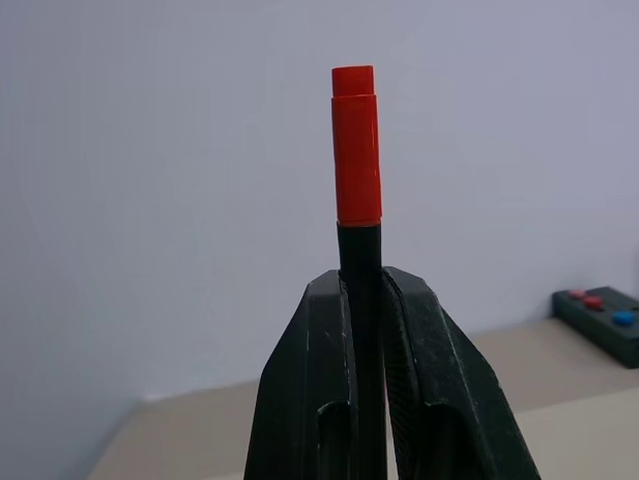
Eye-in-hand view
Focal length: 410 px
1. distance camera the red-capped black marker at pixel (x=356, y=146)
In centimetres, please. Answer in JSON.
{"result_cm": 9.3}
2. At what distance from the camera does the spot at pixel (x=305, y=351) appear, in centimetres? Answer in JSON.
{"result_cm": 6.8}
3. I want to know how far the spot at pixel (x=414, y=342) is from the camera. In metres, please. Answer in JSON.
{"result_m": 0.067}
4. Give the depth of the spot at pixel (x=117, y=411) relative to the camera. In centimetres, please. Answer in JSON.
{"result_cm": 55.9}
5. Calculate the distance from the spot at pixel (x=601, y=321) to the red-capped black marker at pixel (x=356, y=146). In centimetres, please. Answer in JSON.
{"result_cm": 55.8}
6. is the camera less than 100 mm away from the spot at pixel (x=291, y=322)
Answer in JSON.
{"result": true}
